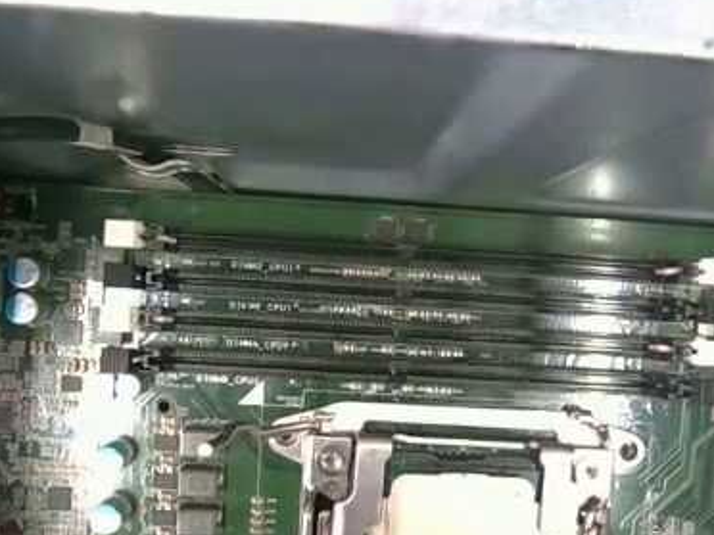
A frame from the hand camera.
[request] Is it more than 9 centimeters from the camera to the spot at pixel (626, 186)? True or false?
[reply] true
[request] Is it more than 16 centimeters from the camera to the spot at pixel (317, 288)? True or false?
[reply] true
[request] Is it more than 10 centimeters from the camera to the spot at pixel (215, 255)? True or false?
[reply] true
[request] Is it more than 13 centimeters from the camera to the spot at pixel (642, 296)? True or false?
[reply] true
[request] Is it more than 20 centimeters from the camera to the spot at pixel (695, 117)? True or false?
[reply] false
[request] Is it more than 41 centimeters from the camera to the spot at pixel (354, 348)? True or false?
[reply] false
